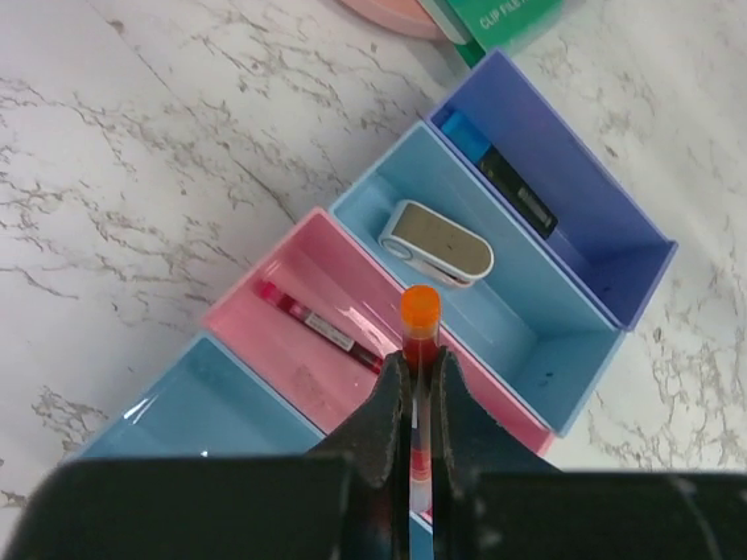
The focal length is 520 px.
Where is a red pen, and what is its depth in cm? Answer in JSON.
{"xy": [268, 291], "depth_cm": 28.6}
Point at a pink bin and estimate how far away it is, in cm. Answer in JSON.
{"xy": [318, 264], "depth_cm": 29.7}
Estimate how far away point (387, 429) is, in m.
0.090
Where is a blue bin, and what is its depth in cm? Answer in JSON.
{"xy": [614, 255], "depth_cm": 36.5}
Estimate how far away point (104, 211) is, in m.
0.268
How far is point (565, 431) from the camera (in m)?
0.270
